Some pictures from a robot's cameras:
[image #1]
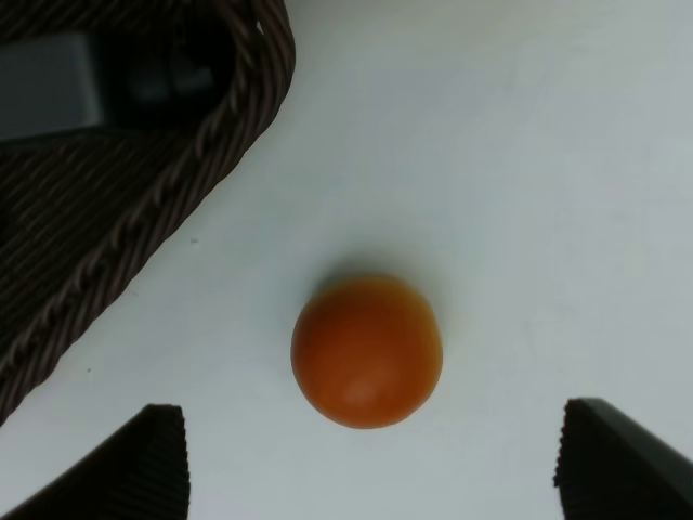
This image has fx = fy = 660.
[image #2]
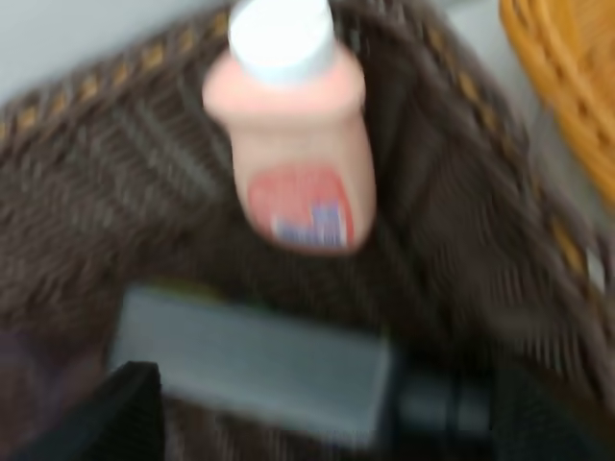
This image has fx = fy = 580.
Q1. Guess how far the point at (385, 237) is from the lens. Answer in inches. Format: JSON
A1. {"value_in": 10.9}

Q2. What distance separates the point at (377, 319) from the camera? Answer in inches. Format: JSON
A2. {"value_in": 10.6}

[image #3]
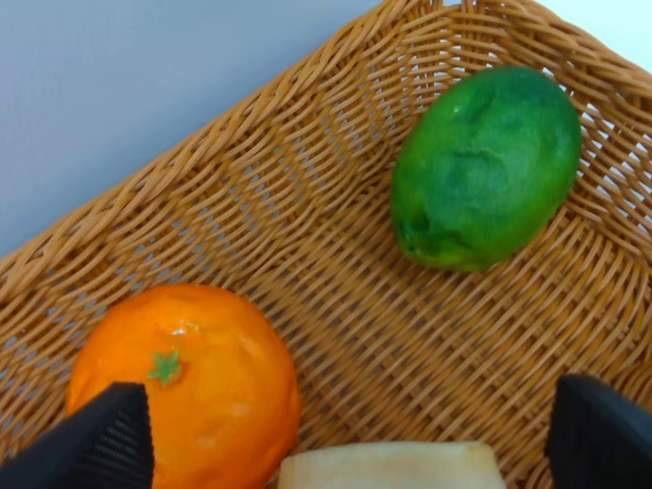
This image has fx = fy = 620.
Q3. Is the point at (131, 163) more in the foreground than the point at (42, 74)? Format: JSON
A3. {"value": false}

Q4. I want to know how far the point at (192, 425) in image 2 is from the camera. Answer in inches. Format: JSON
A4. {"value_in": 10.8}

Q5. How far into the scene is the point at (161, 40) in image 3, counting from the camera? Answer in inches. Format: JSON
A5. {"value_in": 10.2}

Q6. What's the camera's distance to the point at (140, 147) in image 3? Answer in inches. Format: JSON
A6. {"value_in": 11.3}

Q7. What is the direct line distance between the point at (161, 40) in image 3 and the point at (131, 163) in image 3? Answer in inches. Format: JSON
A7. {"value_in": 2.4}

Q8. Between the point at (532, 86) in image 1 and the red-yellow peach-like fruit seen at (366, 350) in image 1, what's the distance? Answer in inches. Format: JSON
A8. {"value_in": 5.2}

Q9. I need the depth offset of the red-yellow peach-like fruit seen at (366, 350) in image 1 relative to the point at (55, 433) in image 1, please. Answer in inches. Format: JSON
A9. {"value_in": -4.8}

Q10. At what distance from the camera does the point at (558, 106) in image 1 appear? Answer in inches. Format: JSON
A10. {"value_in": 11.2}

